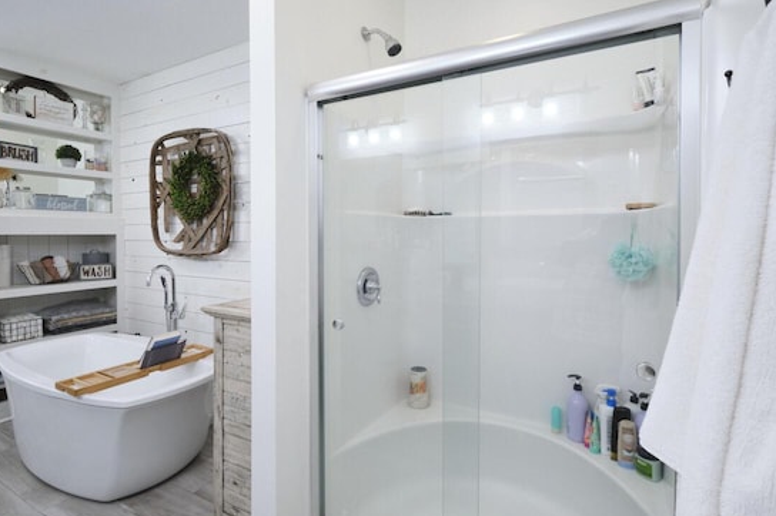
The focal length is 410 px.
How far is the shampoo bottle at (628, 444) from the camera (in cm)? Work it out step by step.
Opposite edges: (627, 419), (626, 467)
Physical size ≈ 18.9 cm
Apparent size = √((627 - 626)² + (467 - 419)²) = 48 px
Distance = focal length × physical size / apparent size = 410 × 18.9 / 48 = 161.4 cm
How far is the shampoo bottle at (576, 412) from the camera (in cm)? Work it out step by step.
Opposite edges: (578, 374), (575, 442)
Physical size ≈ 30.1 cm
Apparent size = √((578 - 575)² + (442 - 374)²) = 68 px
Distance = focal length × physical size / apparent size = 410 × 30.1 / 68 = 181.5 cm
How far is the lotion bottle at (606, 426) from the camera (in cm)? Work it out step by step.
Opposite edges: (610, 386), (601, 453)
Physical size ≈ 27.8 cm
Apparent size = √((610 - 601)² + (453 - 386)²) = 68 px
Distance = focal length × physical size / apparent size = 410 × 27.8 / 68 = 167.6 cm
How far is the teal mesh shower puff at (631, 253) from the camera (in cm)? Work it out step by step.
Opposite edges: (634, 222), (629, 283)
Physical size ≈ 24.0 cm
Apparent size = √((634 - 629)² + (283 - 222)²) = 61 px
Distance = focal length × physical size / apparent size = 410 × 24.0 / 61 = 161.3 cm
